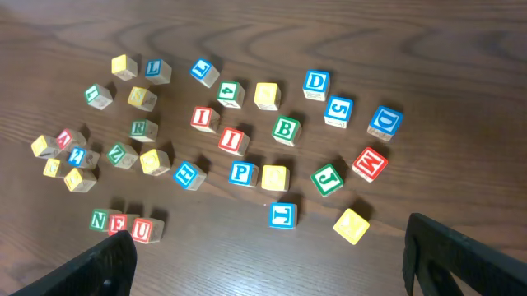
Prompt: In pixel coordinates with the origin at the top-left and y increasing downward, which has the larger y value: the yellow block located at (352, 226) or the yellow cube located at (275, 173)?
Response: the yellow block

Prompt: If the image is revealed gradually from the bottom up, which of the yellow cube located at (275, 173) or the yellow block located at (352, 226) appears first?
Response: the yellow block

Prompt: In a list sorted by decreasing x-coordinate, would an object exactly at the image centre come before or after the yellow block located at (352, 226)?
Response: after

